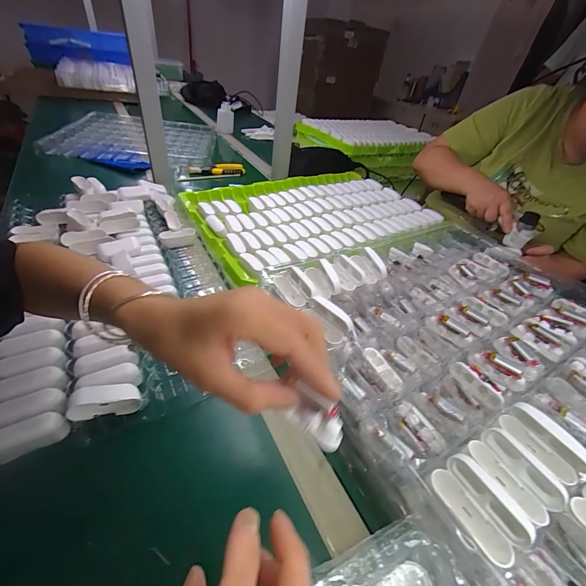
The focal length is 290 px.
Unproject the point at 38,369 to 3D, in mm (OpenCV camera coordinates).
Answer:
(-285, 86, 326)

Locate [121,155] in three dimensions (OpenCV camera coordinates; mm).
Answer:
(-508, -408, 864)

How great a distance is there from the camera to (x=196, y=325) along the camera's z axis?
18.2 centimetres

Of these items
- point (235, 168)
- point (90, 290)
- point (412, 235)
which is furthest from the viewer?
point (235, 168)

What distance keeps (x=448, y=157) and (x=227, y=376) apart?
879 mm

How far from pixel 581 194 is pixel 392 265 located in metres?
0.574

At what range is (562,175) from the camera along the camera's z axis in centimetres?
69.6

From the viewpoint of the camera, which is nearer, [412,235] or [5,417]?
[5,417]

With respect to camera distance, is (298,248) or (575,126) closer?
(298,248)

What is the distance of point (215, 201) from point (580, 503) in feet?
2.366

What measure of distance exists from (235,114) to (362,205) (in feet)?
2.780

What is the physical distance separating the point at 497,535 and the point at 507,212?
648 millimetres

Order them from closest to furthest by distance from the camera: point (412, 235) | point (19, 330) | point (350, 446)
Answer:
1. point (350, 446)
2. point (19, 330)
3. point (412, 235)

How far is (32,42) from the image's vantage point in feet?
5.004

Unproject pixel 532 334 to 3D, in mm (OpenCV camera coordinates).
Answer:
(326, 56, 398)

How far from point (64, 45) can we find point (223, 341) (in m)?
2.239

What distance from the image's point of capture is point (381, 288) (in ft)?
1.532

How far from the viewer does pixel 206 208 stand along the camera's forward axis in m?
0.655

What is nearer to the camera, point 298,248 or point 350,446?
point 350,446

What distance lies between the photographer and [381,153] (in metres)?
1.133

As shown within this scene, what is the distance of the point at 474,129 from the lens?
0.753 meters

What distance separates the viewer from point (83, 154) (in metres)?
0.851

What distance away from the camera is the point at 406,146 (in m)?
1.157
